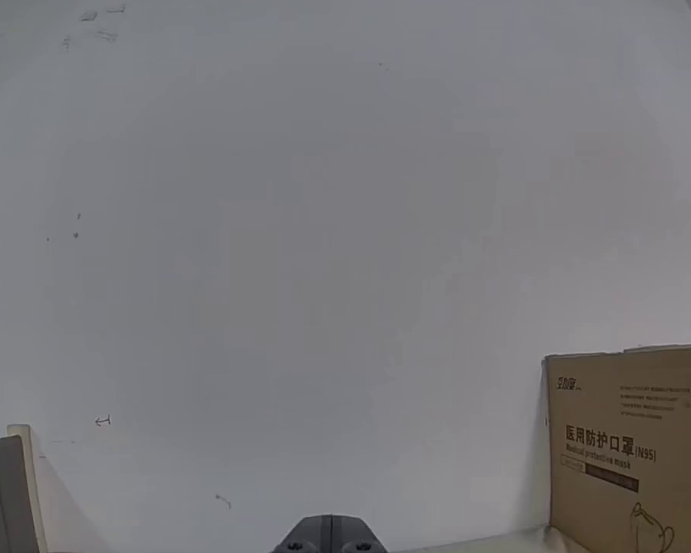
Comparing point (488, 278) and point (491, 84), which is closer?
point (488, 278)

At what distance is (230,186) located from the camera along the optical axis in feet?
3.960

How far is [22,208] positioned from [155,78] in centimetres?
60.7

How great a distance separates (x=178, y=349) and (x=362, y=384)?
1.648ft

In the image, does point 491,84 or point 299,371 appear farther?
point 491,84

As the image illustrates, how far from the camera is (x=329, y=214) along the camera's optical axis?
1205mm

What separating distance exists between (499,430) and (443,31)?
1313 mm

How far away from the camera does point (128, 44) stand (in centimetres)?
130.8

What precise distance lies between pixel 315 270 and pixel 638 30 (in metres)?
1.803

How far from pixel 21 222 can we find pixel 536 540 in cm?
180.5

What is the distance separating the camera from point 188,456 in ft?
3.415

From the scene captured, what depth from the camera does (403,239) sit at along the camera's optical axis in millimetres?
1202

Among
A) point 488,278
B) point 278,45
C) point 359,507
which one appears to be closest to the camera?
point 359,507

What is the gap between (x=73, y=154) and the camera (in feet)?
3.956

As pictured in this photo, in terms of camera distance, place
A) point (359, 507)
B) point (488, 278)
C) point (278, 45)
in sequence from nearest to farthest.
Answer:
point (359, 507)
point (488, 278)
point (278, 45)

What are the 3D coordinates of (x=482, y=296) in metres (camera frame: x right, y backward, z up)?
(0.384, -1.183, -0.052)

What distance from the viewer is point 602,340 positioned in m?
1.183

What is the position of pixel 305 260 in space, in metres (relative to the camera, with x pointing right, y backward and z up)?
(-0.108, -1.173, 0.043)

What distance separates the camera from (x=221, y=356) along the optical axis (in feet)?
3.625

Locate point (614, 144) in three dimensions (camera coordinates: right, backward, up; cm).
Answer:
(94.8, -133.0, 49.2)

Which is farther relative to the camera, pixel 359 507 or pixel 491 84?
pixel 491 84

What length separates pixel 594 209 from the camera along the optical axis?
49.95 inches

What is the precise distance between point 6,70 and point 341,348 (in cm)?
168.5
